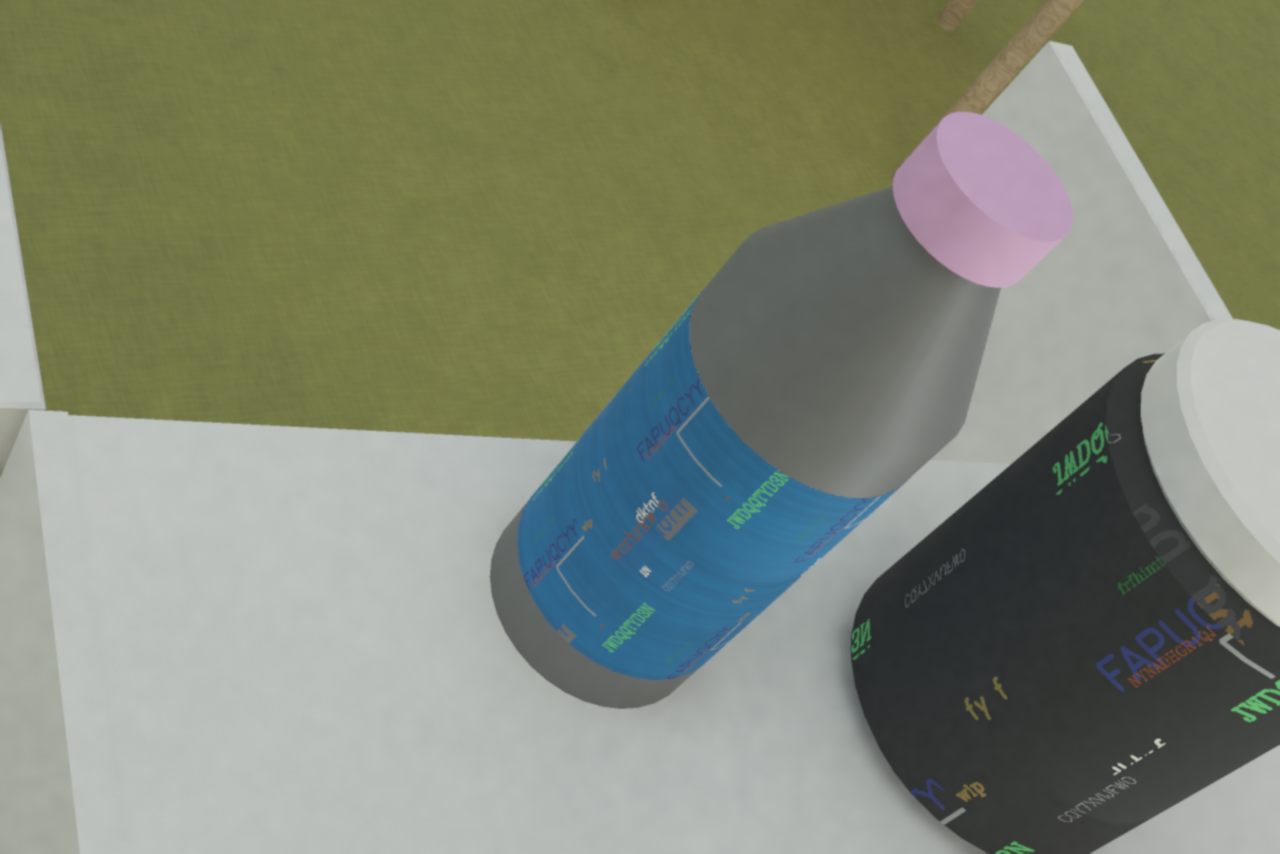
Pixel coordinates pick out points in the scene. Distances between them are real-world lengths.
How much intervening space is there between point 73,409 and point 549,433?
0.378 meters

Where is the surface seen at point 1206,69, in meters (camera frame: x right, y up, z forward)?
(0.834, 0.527, 2.426)

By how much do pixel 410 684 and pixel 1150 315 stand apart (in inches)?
15.85

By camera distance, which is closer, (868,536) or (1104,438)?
(1104,438)

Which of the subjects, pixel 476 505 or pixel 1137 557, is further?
pixel 476 505

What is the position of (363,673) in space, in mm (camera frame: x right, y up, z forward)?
(-59, -53, 353)

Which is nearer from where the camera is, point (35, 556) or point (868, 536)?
point (35, 556)

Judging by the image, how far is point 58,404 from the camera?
44.16 inches

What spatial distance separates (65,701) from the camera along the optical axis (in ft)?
1.036

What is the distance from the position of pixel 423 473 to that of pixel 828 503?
0.115 m

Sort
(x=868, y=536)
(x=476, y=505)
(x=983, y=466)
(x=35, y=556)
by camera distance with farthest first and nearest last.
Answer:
(x=983, y=466), (x=868, y=536), (x=476, y=505), (x=35, y=556)

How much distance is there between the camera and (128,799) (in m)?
0.311

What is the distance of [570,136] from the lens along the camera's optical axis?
1.575m

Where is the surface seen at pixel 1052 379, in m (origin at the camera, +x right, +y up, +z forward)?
(0.174, 0.020, 0.695)

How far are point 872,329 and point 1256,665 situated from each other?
116 millimetres

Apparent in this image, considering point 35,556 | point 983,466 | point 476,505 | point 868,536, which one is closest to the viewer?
point 35,556

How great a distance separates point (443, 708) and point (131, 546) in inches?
2.93

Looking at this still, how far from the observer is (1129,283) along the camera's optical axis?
2.175 ft

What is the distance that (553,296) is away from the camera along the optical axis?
4.700ft

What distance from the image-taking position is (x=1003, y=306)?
0.718 meters

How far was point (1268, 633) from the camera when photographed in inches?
13.29

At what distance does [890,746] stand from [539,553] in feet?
0.346

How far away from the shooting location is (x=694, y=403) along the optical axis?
31.9 centimetres
